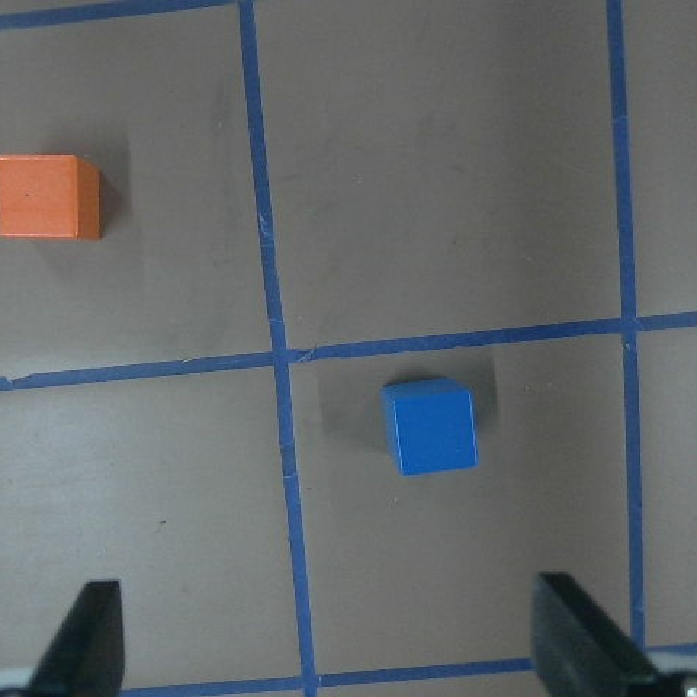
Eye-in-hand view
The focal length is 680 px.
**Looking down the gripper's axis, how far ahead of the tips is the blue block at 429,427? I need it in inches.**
~10.1 inches

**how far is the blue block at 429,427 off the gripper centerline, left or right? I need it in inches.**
3.3 inches right

